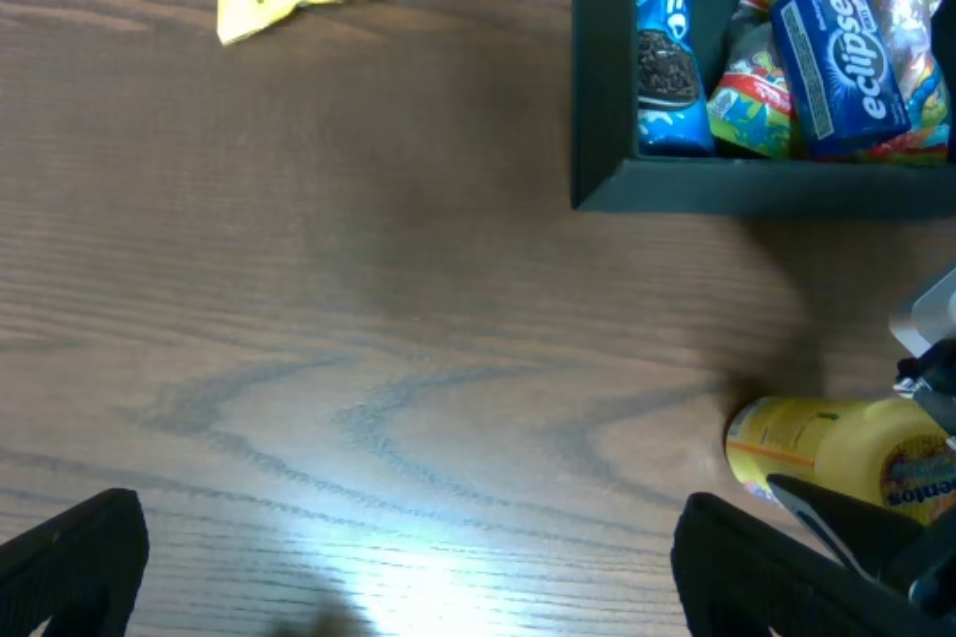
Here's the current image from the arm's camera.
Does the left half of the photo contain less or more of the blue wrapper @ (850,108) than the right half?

Less.

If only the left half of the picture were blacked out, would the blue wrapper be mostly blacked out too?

No.

